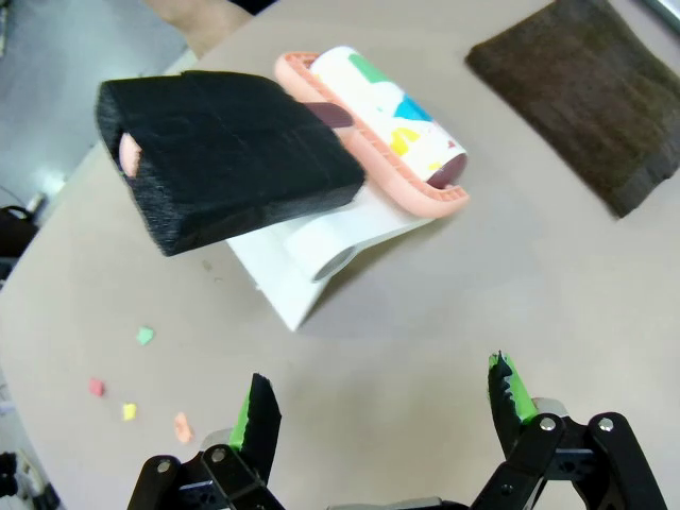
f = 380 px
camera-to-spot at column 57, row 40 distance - 1.191 meters
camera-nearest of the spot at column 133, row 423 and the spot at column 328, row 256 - the spot at column 328, row 256
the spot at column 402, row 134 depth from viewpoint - 0.188 meters
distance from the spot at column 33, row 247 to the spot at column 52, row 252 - 0.040 meters
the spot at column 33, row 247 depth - 0.302 meters
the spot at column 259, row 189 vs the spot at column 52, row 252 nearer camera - the spot at column 259, row 189
